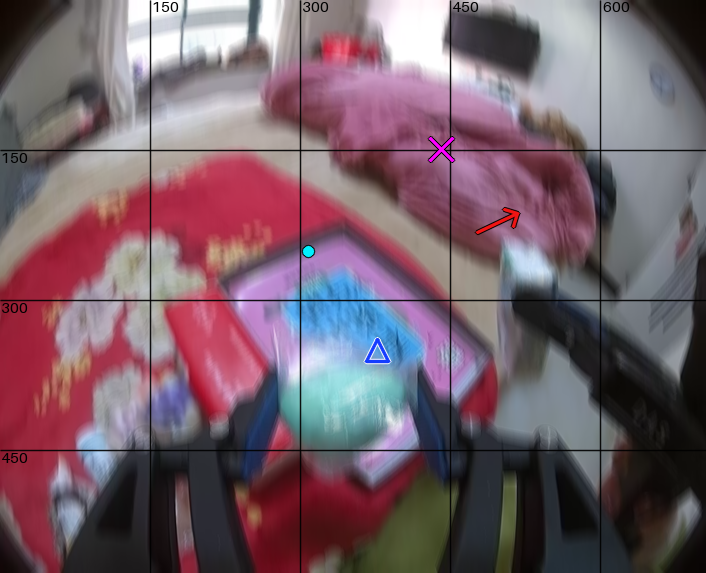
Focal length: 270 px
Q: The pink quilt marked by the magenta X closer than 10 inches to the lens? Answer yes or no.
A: No.
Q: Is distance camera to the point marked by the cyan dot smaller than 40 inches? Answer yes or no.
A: Yes.
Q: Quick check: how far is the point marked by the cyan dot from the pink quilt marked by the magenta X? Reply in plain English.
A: Between the point marked by the cyan dot and the pink quilt marked by the magenta X, the distance is 14.1 inches.
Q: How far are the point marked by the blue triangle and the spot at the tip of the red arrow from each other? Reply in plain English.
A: In the real scene, the point marked by the blue triangle and the spot at the tip of the red arrow are separated by 18.0 inches, point to point.
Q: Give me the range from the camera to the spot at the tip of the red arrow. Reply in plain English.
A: The z-distance from the camera to the spot at the tip of the red arrow is 19.5 inches.
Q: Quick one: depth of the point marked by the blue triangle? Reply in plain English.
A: The z-distance from the camera to the point marked by the blue triangle is 12.7 inches.
